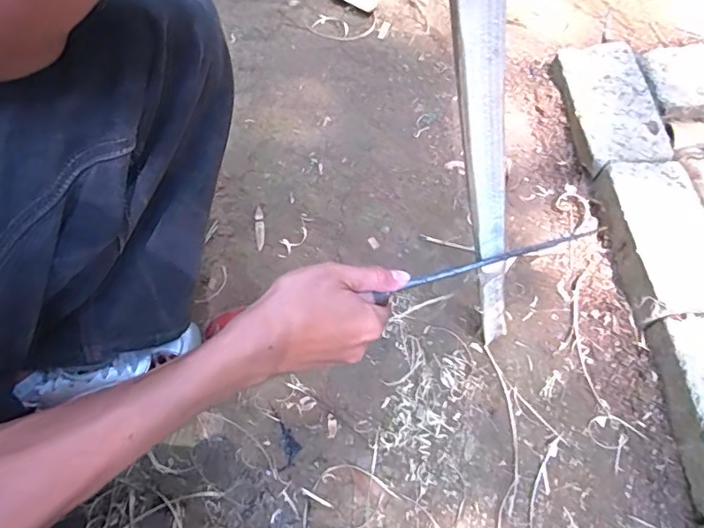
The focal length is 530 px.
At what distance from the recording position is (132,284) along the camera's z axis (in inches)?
18.48

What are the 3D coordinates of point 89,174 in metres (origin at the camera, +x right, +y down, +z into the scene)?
(-0.163, -0.056, 0.329)

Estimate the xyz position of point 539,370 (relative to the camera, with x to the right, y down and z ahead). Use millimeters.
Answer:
(225, 127, 637)

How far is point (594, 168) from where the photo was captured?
70.1cm

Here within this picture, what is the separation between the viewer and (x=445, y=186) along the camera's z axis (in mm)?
740

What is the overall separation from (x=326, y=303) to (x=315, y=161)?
16.89 inches

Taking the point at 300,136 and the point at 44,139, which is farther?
the point at 300,136

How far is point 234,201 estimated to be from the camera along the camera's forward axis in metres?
0.722

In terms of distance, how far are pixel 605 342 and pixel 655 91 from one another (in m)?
0.372

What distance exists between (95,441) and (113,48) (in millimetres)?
217

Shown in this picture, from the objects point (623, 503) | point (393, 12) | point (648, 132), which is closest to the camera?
point (623, 503)

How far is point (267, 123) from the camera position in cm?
77.4

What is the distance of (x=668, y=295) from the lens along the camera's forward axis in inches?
23.66

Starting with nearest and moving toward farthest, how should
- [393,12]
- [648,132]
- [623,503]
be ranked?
[623,503] → [648,132] → [393,12]

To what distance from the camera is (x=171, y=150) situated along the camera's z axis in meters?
0.358

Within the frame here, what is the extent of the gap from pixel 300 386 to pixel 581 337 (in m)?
0.351

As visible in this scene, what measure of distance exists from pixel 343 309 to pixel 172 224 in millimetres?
167

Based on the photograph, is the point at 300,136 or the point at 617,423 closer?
the point at 617,423

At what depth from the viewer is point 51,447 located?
0.962ft

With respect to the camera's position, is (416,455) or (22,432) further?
(416,455)

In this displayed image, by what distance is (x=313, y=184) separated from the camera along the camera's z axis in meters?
0.740

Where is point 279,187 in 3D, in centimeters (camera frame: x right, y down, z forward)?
(-10.1, -10.9, 73.6)

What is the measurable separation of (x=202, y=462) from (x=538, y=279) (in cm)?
45.9
